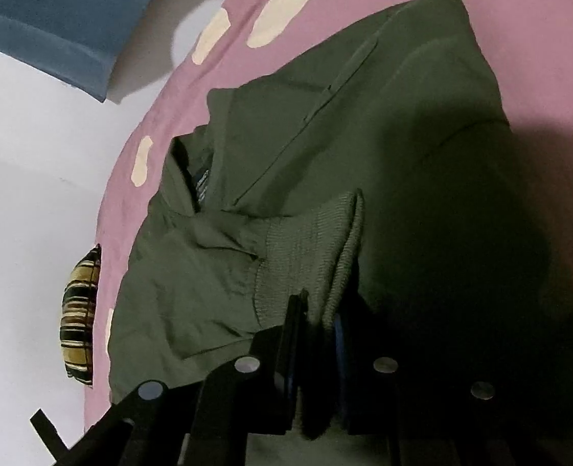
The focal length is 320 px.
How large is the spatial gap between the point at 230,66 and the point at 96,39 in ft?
1.596

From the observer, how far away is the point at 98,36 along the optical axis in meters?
0.503

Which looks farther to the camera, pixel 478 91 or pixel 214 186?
pixel 214 186

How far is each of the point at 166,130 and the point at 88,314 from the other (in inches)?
23.86

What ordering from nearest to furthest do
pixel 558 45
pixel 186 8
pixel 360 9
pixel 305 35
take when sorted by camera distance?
pixel 558 45 < pixel 360 9 < pixel 305 35 < pixel 186 8

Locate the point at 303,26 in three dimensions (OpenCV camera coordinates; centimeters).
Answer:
(1.0, -17.4, 22.2)

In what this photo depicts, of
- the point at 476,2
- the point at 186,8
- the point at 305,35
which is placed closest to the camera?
the point at 476,2

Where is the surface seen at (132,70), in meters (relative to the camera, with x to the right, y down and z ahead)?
(-0.452, -0.453, 0.726)

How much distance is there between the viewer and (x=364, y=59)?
12.6 cm

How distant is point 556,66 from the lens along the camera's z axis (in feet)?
0.259

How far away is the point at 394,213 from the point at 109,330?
61.6 centimetres

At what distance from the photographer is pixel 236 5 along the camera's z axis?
0.361 m

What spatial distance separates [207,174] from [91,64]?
632 mm

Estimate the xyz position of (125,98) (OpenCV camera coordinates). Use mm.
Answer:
(-513, -409, 817)

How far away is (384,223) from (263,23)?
28.9 cm

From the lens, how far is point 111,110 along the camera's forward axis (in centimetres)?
84.7

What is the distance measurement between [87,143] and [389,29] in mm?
1189

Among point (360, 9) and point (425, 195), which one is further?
point (360, 9)

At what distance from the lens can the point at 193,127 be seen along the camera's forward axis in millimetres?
358

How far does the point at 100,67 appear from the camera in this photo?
58.9cm

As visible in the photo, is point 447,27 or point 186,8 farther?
point 186,8

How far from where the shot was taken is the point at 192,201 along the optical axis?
0.270 meters

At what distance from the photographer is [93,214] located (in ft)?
3.954
